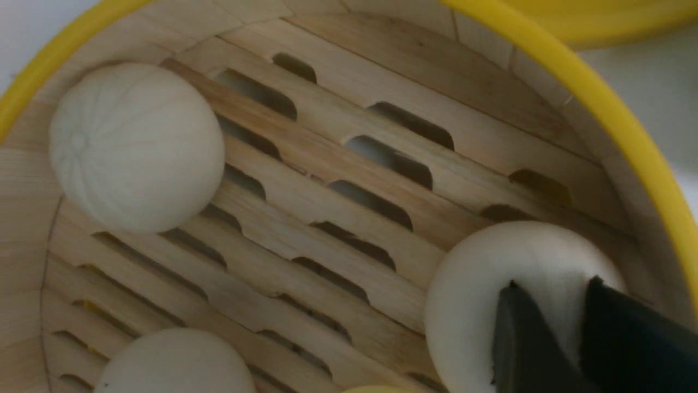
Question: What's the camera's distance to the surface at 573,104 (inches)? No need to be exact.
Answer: 5 inches

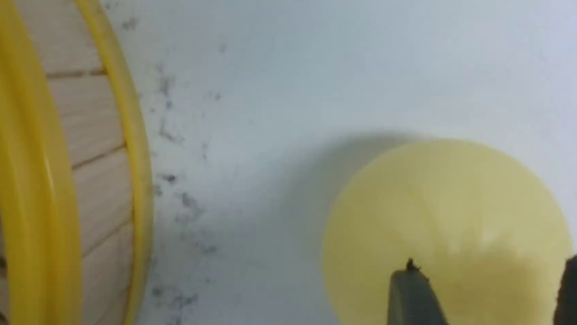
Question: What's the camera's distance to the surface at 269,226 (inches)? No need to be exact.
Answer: 7 inches

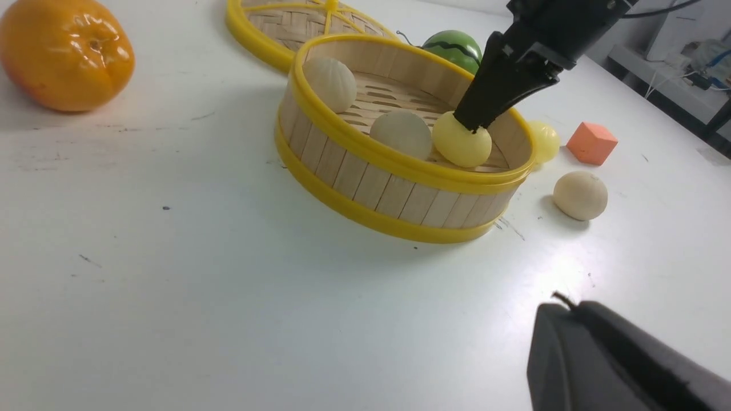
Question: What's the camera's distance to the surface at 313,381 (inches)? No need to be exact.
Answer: 11 inches

